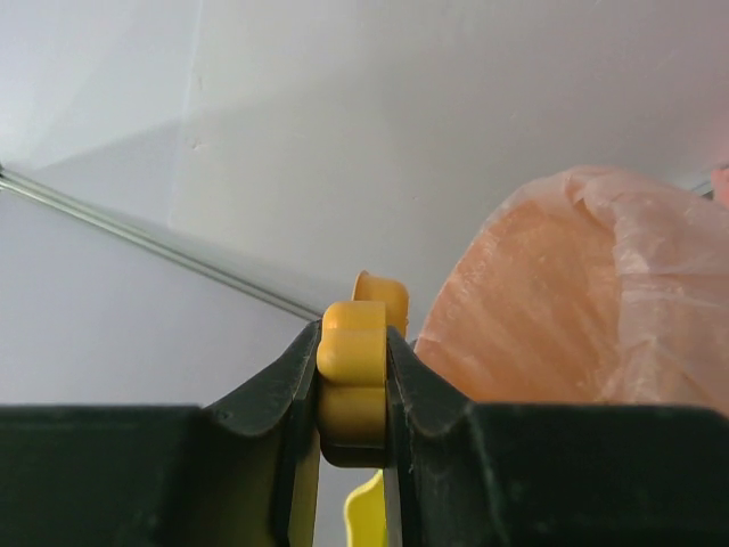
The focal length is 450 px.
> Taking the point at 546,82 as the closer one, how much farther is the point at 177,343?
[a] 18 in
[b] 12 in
a
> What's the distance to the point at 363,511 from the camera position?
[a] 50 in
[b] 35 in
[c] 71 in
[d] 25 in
d
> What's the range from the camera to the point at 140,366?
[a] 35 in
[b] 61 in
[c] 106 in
a
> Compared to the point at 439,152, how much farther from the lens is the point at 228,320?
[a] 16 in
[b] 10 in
a
